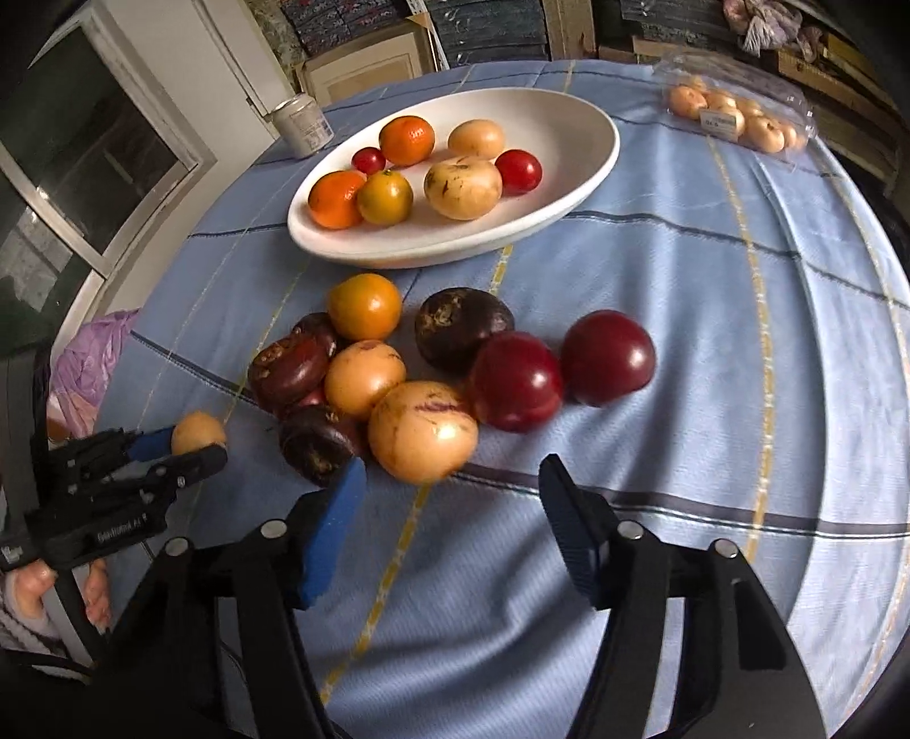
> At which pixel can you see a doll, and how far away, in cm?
Can't see any doll.
> Give a pixel on a white oval dish, and its distance along the optical axis in cm.
592,171, 17 centimetres
> Tell me how wide the yellow streaked fruit @ 422,431 is. A rough figure will do.
Around 4 centimetres.
